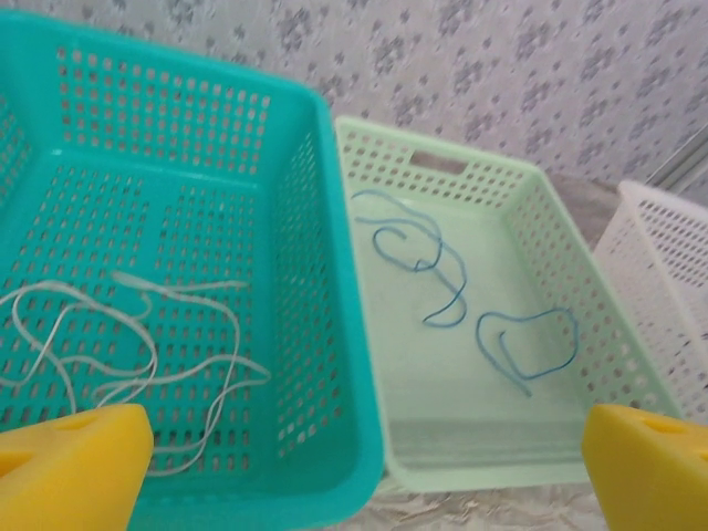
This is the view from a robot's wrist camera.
Prompt: After exchanging the two side halves of this picture, would the right half contain the part of the white basket at (x=653, y=248)? Answer in JSON.
Response: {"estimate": "no"}

Prompt: For a narrow frame that holds only half the photo, right or left, which half should go in so the part of the white basket at (x=653, y=248) is included? Answer in JSON.
Response: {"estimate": "right"}

